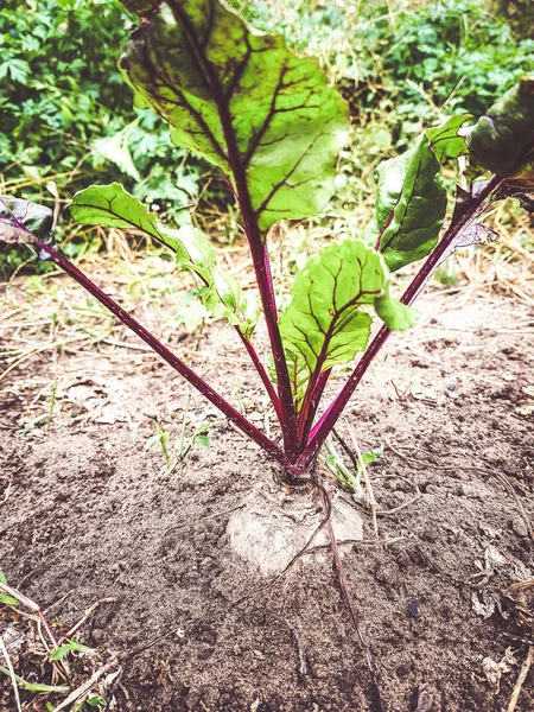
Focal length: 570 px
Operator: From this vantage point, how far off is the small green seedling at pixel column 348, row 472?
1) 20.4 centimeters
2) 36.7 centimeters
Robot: 2
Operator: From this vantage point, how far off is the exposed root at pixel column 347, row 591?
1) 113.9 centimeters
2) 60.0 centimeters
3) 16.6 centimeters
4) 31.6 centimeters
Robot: 4
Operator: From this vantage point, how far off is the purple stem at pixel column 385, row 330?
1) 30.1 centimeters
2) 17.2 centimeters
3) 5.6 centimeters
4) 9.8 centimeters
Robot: 1
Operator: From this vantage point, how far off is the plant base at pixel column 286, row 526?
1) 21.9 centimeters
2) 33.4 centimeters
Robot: 2
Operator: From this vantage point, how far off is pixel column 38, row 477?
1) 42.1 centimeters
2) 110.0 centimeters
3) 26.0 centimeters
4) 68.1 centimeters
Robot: 1
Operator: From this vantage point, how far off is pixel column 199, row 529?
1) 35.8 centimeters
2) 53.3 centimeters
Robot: 1
